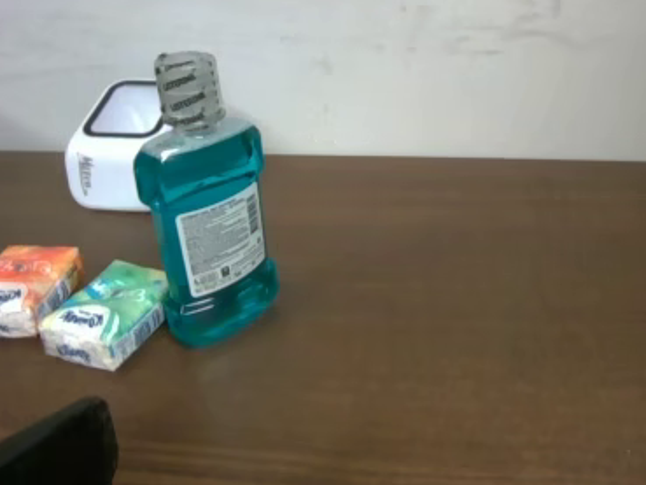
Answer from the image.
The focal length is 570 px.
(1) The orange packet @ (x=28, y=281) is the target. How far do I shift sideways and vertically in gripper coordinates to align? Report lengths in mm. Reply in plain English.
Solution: Aligning the claw with the orange packet @ (x=28, y=281) in the gripper's frame takes 238mm to the left and 120mm down.
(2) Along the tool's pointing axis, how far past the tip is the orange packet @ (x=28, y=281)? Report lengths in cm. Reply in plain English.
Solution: The fingertips would draw level with the orange packet @ (x=28, y=281) after a forward move of 24.9cm.
